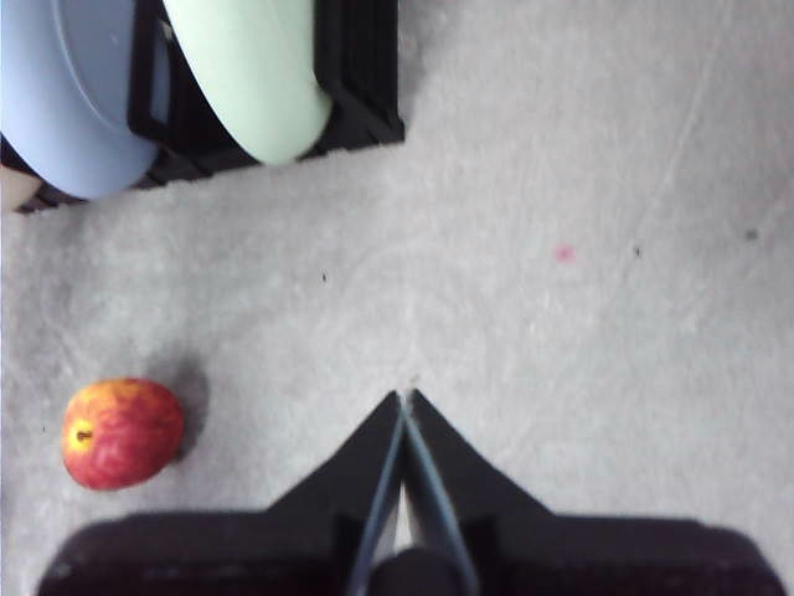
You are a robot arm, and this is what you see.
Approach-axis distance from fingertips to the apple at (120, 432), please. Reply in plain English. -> Moving straight along its axis, the tool tip reaches the level of the apple at (120, 432) after 19.3 cm.
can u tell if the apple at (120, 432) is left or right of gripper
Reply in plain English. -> To center on the apple at (120, 432), the arm must translate left.
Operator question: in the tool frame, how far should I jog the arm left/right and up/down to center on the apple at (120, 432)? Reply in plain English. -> To line the gripper up with the apple at (120, 432) in its own frame, it should move 18.5 cm to the left and 14.2 cm down.
